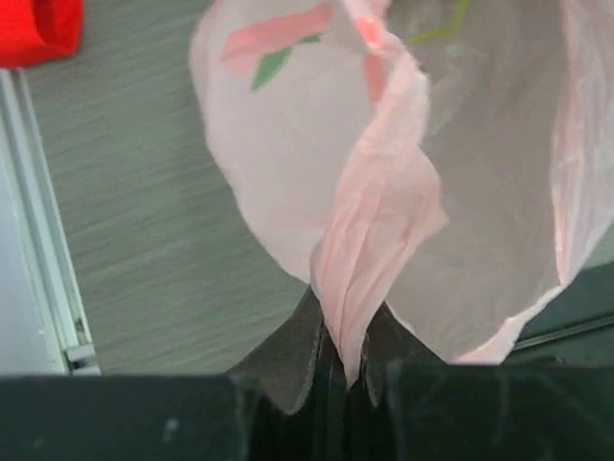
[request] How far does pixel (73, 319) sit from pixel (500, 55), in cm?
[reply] 38.3 centimetres.
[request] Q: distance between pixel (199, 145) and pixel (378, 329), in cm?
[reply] 34.7 centimetres.
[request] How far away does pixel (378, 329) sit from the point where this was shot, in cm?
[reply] 10.0 centimetres.
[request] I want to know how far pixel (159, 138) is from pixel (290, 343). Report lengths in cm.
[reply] 36.6 centimetres.
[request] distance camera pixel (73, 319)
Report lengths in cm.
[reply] 45.8 centimetres.
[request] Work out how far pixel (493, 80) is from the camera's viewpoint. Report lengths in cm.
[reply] 35.4 centimetres.
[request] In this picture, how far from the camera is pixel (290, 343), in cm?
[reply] 9.4 centimetres.
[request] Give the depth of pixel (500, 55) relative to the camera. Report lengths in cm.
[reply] 35.0 centimetres.
